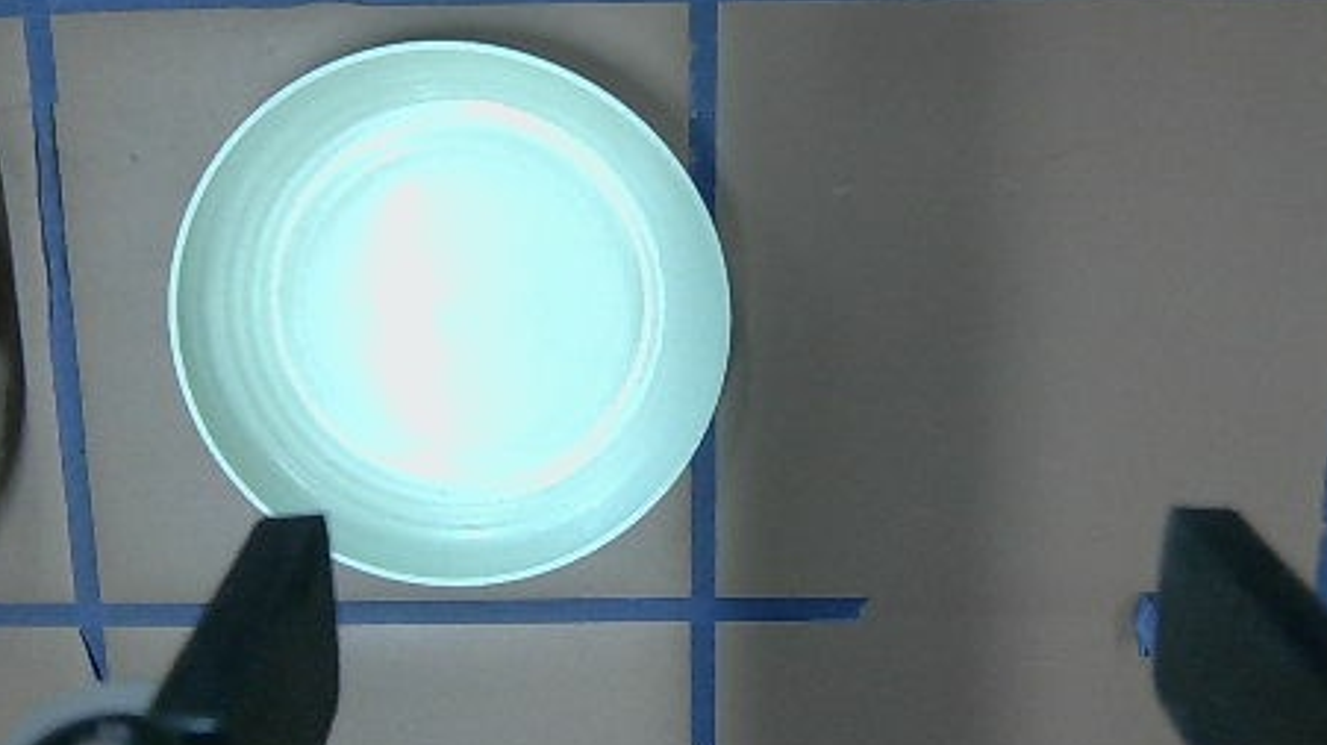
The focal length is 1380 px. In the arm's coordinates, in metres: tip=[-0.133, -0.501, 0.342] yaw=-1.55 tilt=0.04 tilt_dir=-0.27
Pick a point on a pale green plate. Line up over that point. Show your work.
Pale green plate: pixel (451, 310)
Spot straight below the gripper: (688, 175)
Error right in the image ≈ -0.086 m
Error up in the image ≈ -0.049 m
Image right, in the arm's axes = (cos(yaw), sin(yaw)) = (cos(-1.55), sin(-1.55)) = (0.021, -1.000)
Image up, in the arm's axes = (-sin(yaw), cos(yaw)) = (1.000, 0.021)
Move = error right * image right + error up * image up = -0.086 * (0.021, -1.000) + (-0.049) * (1.000, 0.021) = (-0.051, 0.085) m
Target = tip + move = (-0.133, -0.501) + (-0.051, 0.085) = (-0.184, -0.416) m
Distance to move = sqrt((-0.051)^2 + 0.085^2) = 0.099 m
Lined up already (within 0.02 m)? 0.099 >= 0.02, so no
